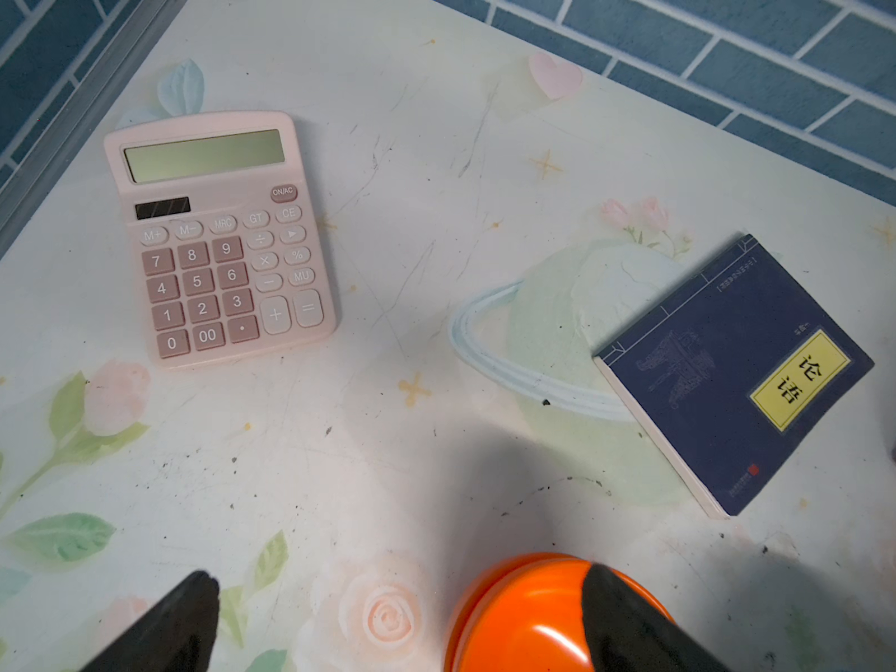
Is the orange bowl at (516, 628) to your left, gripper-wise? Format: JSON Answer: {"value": false}
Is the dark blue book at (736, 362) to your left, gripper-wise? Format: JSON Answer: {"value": false}
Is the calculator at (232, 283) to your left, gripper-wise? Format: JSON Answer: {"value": true}
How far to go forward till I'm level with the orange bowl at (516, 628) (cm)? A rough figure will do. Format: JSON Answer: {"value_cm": 6}
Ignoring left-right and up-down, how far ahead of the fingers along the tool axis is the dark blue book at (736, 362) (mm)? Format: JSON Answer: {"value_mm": 185}
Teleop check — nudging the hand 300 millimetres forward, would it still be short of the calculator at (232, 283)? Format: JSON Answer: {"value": false}
